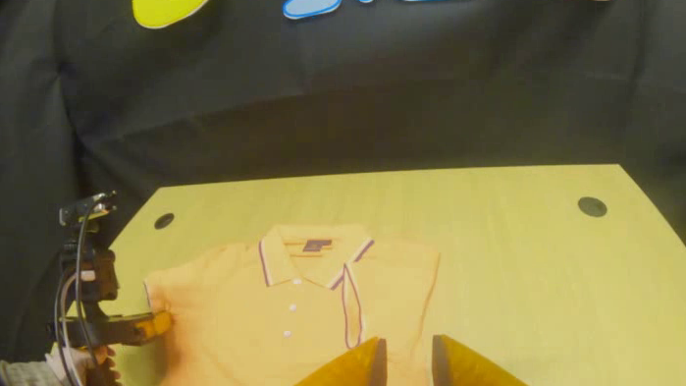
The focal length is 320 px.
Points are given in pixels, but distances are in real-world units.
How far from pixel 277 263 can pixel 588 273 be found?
17.30 inches

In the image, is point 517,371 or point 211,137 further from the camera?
point 211,137

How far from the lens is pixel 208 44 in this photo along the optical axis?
0.571 m

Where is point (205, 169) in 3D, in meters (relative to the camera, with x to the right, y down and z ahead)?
(-0.352, -0.069, 0.744)

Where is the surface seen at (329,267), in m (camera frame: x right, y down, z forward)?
(-0.022, 0.118, 0.431)

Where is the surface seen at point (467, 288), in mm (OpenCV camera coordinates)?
(151, 135, 351)

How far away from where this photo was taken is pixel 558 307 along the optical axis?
0.919 feet

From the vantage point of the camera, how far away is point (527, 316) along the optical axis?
287mm

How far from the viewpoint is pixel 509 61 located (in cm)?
45.0

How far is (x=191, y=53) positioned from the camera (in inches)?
23.28

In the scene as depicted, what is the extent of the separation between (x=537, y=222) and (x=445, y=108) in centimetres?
28.1

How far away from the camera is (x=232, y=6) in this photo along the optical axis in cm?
51.5

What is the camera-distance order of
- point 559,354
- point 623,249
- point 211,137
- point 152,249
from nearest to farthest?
point 559,354 → point 623,249 → point 152,249 → point 211,137

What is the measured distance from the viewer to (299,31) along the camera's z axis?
51.6 cm

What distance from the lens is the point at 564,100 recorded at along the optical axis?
0.455 metres

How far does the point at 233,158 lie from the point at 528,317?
2.226 feet

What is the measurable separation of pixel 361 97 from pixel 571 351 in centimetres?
55.4

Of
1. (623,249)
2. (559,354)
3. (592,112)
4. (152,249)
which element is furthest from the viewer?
(152,249)

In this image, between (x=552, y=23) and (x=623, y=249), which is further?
(x=552, y=23)

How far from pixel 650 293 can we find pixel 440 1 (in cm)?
60.2

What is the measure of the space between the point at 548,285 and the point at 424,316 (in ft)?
0.541

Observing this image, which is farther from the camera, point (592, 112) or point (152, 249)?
point (152, 249)

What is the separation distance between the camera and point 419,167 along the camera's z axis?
0.617 metres
